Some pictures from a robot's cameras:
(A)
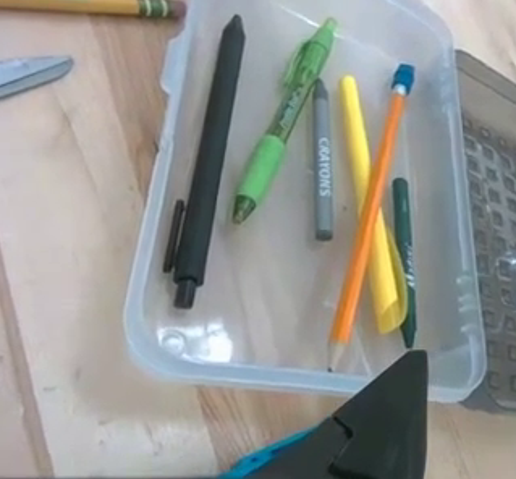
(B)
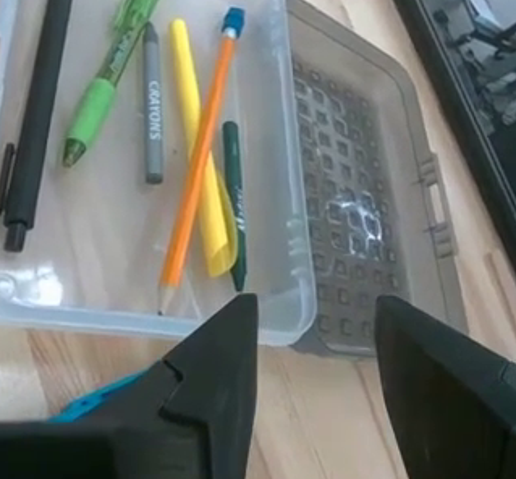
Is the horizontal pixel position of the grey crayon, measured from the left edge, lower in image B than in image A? yes
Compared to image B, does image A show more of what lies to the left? yes
